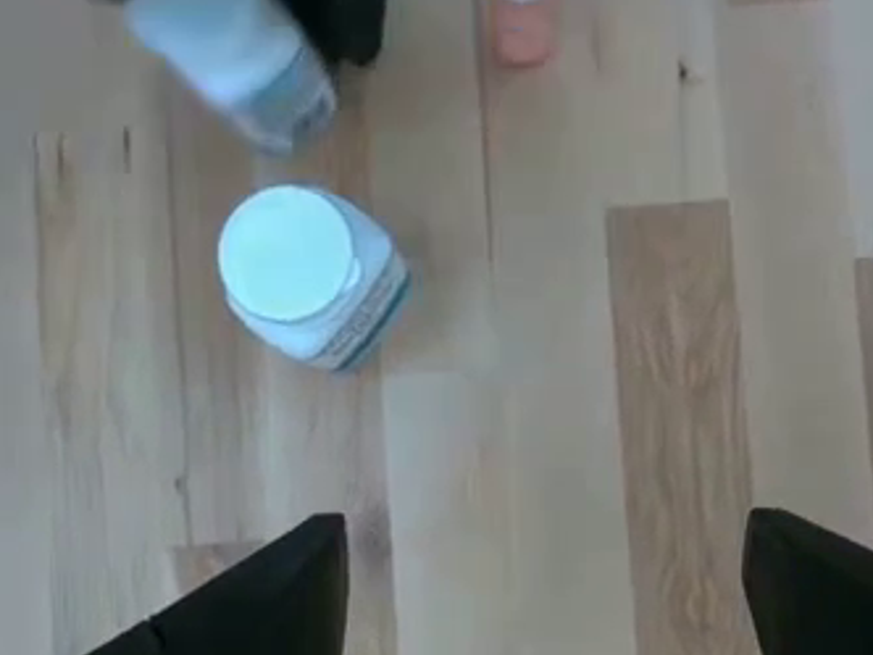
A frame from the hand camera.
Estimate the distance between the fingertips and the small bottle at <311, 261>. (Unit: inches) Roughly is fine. 6 inches.
